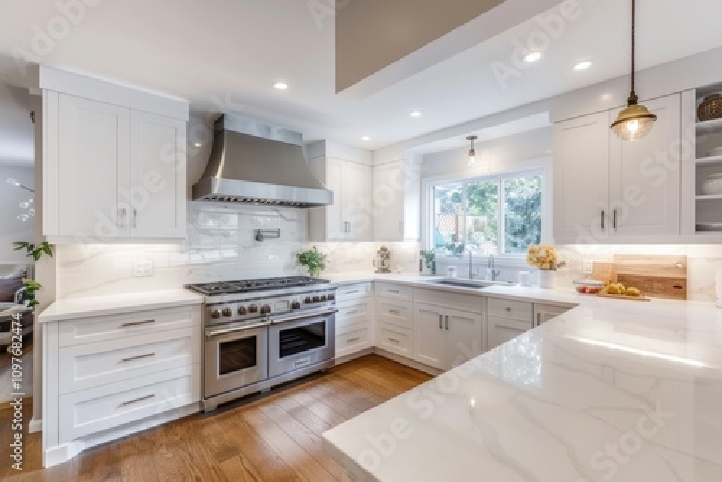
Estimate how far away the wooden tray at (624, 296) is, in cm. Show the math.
Endpoints: (598, 294), (650, 299)
True size ≈ 37.9 cm
Size in pixels = √((650 − 598)² + (299 − 294)²) = 52 px
Focal length ≈ 320 px
Distance = focal length × true size ÷ size in pixels = 320 × 37.9 ÷ 52 = 233.2 cm
